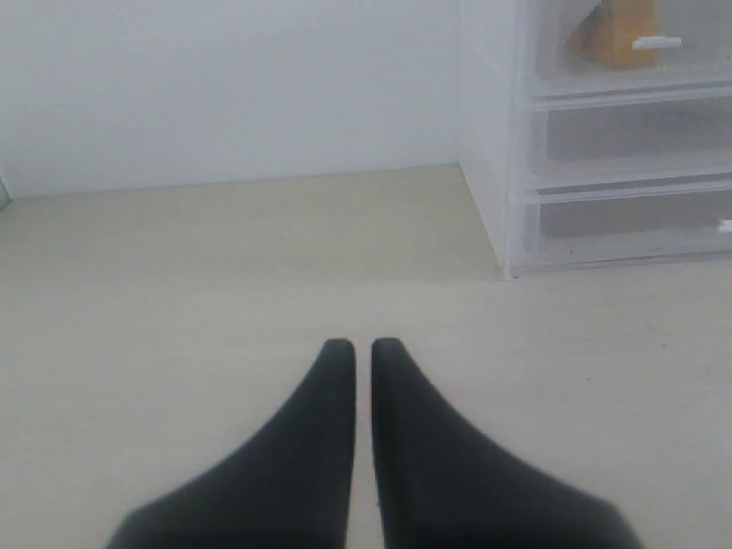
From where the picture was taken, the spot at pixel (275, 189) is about 67.1 cm away.
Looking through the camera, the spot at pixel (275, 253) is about 54.3 cm away.
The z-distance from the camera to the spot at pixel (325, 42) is 60.6 cm.
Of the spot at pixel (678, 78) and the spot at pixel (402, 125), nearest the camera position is the spot at pixel (678, 78).
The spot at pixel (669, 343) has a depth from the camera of 39.3 cm.
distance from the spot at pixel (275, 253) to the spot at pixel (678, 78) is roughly 36.0 cm
